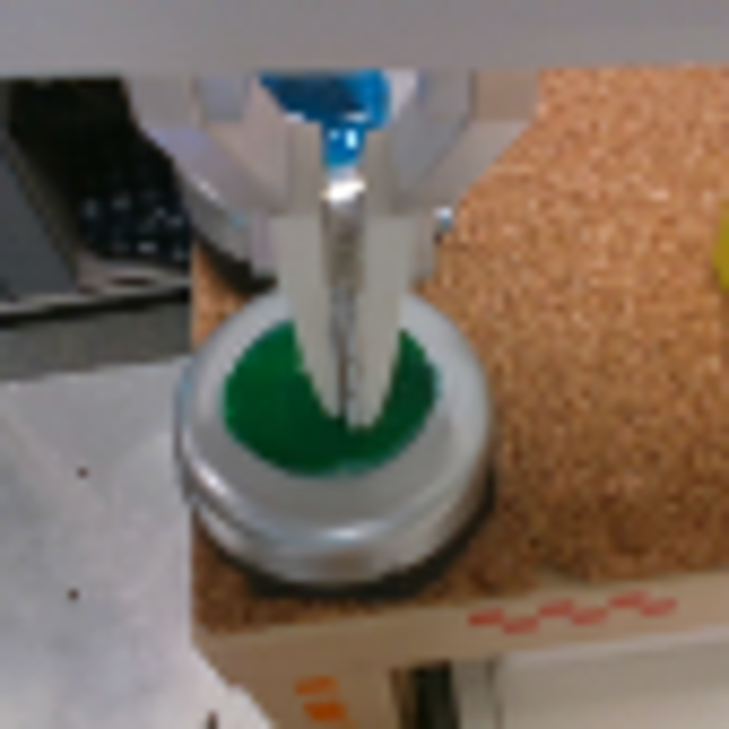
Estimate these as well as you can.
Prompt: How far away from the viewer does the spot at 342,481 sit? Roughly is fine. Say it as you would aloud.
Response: Seventeen centimetres.

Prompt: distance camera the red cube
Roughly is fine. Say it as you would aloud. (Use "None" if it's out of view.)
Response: None

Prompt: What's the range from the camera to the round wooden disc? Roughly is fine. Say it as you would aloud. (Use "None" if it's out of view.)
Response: None

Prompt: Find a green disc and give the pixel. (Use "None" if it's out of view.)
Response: 403,420

